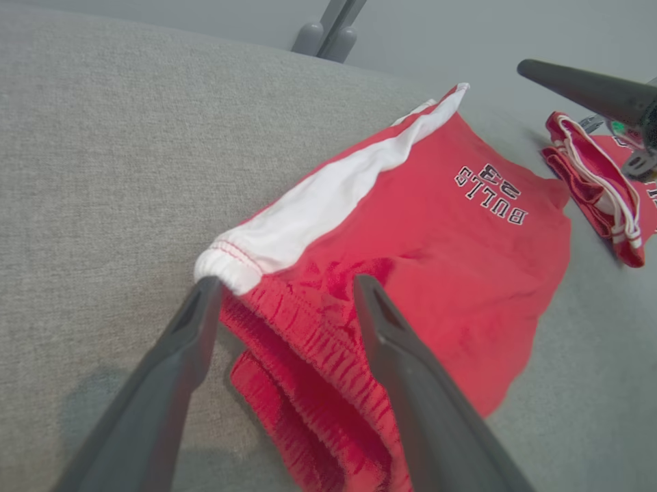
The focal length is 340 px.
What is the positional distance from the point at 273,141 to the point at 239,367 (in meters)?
0.140

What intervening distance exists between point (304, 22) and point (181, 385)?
0.613 m

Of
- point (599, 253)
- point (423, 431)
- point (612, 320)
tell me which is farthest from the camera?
point (599, 253)

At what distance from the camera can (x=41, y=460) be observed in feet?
0.313

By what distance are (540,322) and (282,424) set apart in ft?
0.736

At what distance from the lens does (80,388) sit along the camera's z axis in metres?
0.109

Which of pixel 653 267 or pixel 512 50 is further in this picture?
pixel 512 50

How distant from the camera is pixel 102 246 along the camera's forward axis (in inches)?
5.25

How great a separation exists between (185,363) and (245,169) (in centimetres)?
13.7

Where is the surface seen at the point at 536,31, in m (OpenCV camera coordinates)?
(0.435, -0.451, 0.740)

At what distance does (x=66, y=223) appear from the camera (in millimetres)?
130

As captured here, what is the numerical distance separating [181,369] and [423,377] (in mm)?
52

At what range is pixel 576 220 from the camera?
0.373m

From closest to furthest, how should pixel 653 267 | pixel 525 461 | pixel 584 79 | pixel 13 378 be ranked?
1. pixel 13 378
2. pixel 525 461
3. pixel 584 79
4. pixel 653 267

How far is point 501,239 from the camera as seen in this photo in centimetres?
26.9

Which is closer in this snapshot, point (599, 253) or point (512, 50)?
point (599, 253)

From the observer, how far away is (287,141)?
0.216m

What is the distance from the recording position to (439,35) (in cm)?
67.1

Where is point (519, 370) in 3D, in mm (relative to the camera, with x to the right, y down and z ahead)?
(125, 82, 225)

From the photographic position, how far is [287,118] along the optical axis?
0.745ft

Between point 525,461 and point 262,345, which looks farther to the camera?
point 525,461

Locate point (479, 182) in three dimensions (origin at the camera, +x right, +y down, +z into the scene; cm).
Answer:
(12.3, -5.2, 28.9)

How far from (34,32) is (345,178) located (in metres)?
0.192
